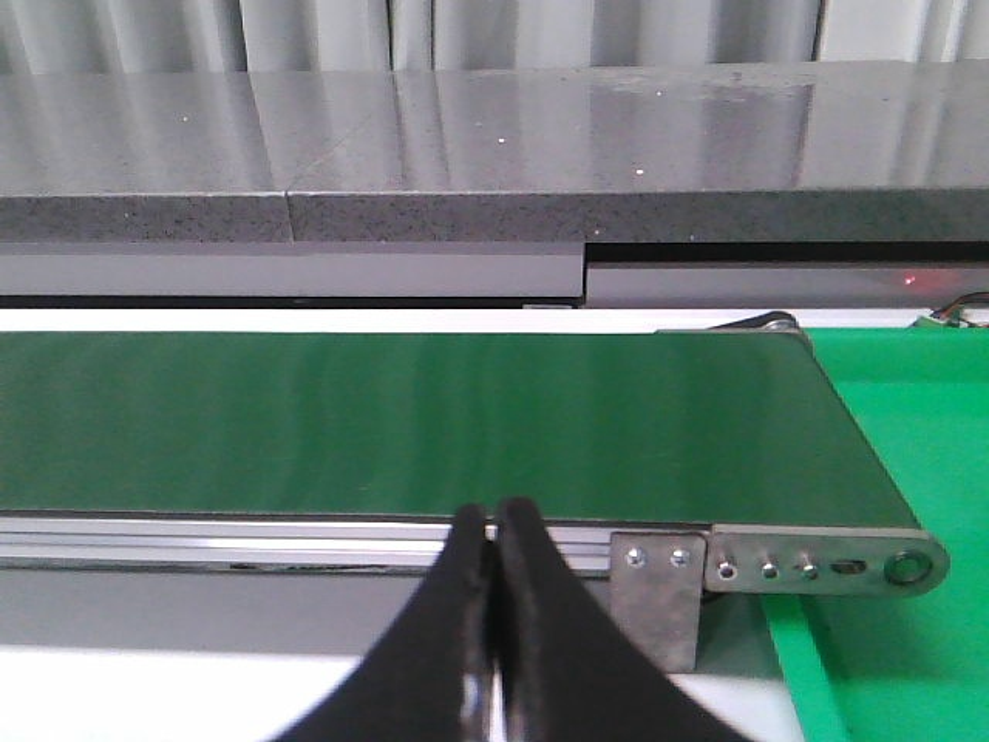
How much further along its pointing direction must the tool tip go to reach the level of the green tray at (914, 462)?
approx. 27.1 cm
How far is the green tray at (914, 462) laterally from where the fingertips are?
right: 22.4 cm
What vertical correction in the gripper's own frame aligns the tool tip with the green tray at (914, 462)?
down: 13.0 cm
